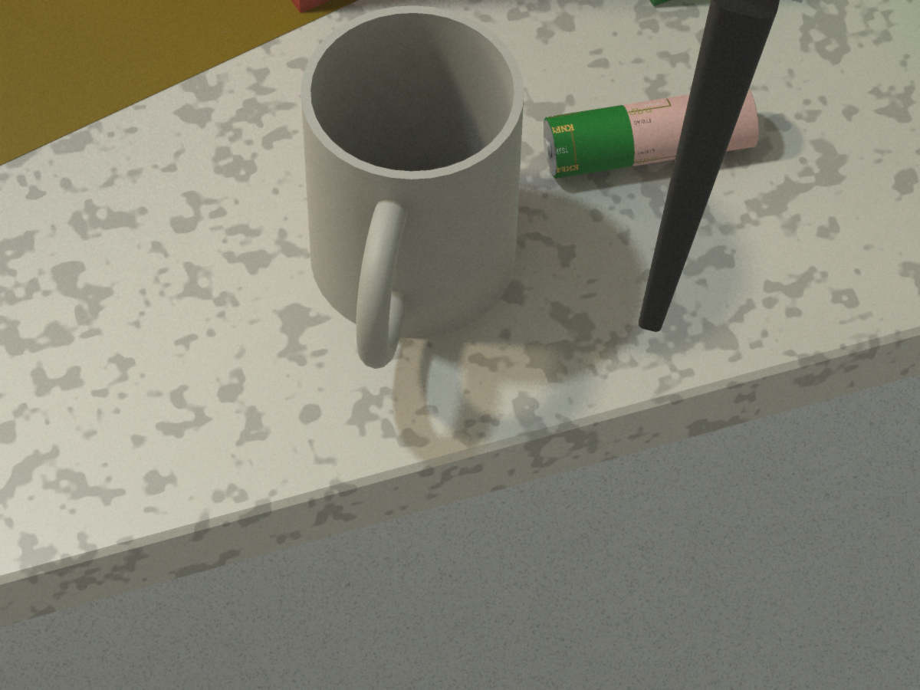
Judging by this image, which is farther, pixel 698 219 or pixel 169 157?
pixel 169 157

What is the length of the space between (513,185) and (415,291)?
0.046 m

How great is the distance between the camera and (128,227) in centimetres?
88.4

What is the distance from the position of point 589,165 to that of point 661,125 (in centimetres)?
2.7

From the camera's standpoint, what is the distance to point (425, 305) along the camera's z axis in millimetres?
845

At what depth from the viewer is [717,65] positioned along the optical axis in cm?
55.8

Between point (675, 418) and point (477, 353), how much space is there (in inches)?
2.66

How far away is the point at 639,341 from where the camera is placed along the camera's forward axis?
86.1 centimetres

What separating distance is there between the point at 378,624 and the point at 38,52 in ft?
3.027

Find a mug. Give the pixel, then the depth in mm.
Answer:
[412,221], 807 mm

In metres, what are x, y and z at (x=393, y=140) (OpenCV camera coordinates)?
(-0.022, -0.068, 0.878)

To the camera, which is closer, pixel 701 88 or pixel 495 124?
pixel 701 88

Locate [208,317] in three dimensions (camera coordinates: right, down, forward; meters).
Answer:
(-0.082, -0.009, 0.864)

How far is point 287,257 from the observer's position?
87.8 centimetres

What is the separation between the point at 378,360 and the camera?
2.654 ft

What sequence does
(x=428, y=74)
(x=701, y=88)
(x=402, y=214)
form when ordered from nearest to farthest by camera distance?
(x=701, y=88) → (x=402, y=214) → (x=428, y=74)

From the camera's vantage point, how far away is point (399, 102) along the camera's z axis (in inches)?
33.94

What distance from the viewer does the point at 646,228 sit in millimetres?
886
